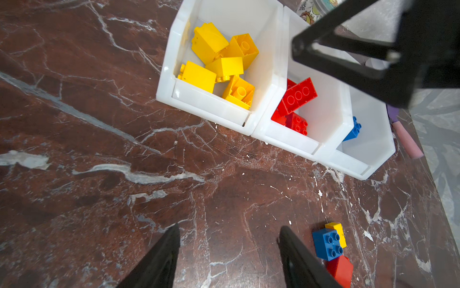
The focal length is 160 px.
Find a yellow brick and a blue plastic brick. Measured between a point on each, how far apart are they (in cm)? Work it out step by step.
Yellow brick: pixel (209, 41), depth ≈ 21.8 cm
Blue plastic brick: pixel (326, 238), depth ≈ 23.0 cm
Difference in the image plane ≈ 30.4 cm
Depth difference = 23.0 − 21.8 = 1.2 cm
Distance = √(difference in the image plane² + depth difference²) = √(30.4² + 1.2²) = 30.4 cm
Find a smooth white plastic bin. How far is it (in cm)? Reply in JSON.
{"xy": [238, 17], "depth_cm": 25.0}
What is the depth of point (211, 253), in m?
0.18
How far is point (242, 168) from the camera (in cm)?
22.5
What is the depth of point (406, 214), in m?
0.38
